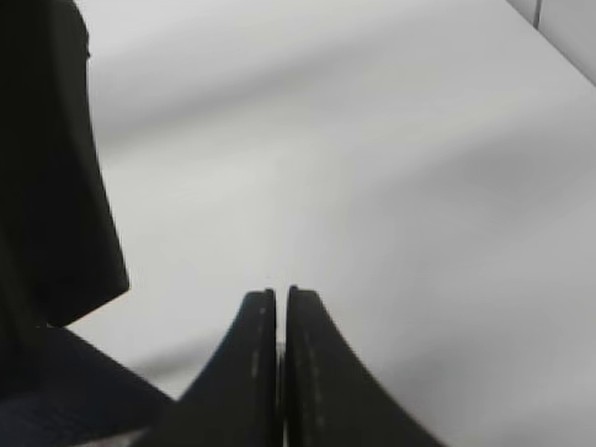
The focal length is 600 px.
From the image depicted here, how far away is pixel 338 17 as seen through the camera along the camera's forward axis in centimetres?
45.1

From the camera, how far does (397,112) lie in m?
0.382

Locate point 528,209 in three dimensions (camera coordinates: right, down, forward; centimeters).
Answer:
(12.1, -0.7, 32.1)

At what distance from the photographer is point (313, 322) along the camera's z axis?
0.336 feet

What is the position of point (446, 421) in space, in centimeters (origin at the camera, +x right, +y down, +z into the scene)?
(6.5, 8.6, 26.9)

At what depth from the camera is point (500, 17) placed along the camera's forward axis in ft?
1.349

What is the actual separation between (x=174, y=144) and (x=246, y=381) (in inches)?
13.45

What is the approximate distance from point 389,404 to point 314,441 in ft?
0.045

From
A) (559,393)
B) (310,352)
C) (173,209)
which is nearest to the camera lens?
(310,352)

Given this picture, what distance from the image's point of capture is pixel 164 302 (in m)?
0.336

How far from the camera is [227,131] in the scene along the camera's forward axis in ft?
1.330

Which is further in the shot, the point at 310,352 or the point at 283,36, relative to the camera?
the point at 283,36

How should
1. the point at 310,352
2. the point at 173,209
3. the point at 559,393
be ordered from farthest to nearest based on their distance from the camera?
the point at 173,209
the point at 559,393
the point at 310,352

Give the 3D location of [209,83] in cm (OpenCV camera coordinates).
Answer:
(-6.5, -10.3, 43.9)

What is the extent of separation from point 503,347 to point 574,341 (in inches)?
1.21

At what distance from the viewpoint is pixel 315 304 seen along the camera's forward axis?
0.111 m

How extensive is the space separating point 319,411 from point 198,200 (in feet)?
1.005

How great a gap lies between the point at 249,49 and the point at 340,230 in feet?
0.610

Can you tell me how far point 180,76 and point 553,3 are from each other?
25.9 centimetres

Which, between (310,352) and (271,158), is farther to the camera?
(271,158)

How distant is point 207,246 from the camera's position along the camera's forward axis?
0.352 metres

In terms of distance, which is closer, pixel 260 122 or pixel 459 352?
pixel 459 352

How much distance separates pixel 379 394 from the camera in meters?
0.082
